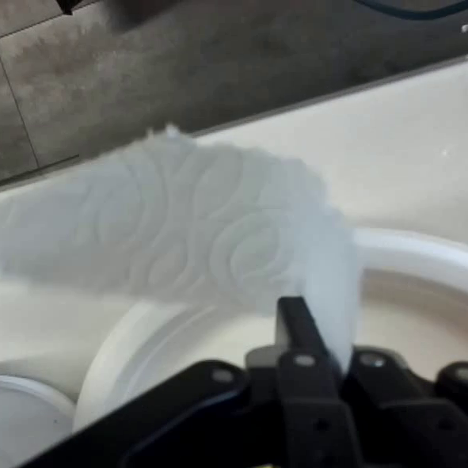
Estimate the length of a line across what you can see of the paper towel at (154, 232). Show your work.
True size: about 6.8 cm
Opposite edges: (137, 297), (180, 135)
Size in pixels = sqrt((180 - 137)^2 + (297 - 135)^2) = 168 px
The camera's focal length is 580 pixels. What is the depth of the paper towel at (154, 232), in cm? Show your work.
Distance = focal length * true size / size in pixels = 580 * 6.8 / 168 = 23.5 cm
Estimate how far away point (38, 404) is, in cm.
27.4
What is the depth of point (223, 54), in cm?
105.9
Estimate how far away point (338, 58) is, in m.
1.019
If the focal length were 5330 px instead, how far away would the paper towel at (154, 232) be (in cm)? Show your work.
Distance = focal length * true size / size in pixels = 5330 * 6.8 / 168 = 215.7 cm
